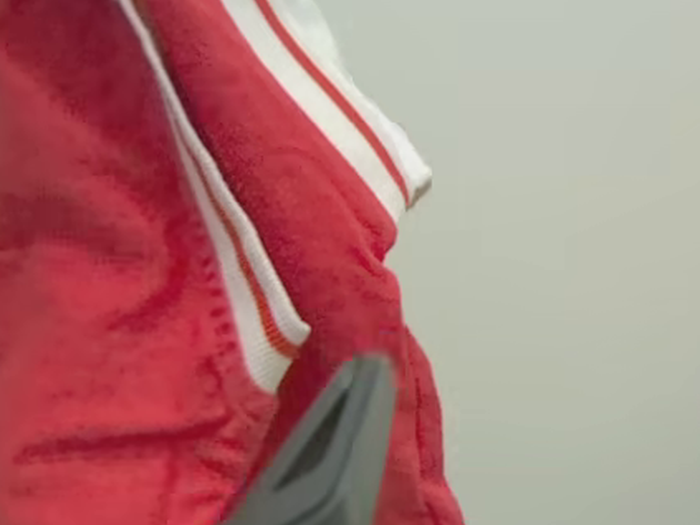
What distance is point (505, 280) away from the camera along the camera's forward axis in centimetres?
76.0

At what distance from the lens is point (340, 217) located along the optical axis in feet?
0.561

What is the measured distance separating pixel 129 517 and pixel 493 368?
657mm

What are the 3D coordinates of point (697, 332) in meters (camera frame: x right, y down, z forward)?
(0.307, 0.060, 0.683)

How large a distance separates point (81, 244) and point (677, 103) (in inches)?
22.73

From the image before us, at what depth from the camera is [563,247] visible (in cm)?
72.4

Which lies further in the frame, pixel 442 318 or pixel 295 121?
pixel 442 318

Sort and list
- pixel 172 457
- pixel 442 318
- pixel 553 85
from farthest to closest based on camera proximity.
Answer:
pixel 442 318
pixel 553 85
pixel 172 457

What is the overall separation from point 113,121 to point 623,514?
0.729 metres

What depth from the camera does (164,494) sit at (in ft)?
0.546

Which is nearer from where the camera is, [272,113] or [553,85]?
[272,113]

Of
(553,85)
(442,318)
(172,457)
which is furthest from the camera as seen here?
(442,318)

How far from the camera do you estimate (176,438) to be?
0.551ft

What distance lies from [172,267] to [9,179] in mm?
37

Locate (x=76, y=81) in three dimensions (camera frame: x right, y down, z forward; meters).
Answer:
(-0.051, -0.034, 0.178)

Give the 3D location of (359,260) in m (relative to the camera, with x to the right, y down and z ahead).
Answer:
(0.002, 0.000, 0.171)

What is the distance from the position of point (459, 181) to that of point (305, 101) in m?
0.591

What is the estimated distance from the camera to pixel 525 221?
735 mm

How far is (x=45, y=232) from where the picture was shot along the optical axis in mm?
179

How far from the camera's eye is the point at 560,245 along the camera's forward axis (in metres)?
0.724

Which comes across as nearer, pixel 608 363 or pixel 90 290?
pixel 90 290

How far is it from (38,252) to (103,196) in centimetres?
1.8

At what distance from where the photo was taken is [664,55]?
0.637 metres
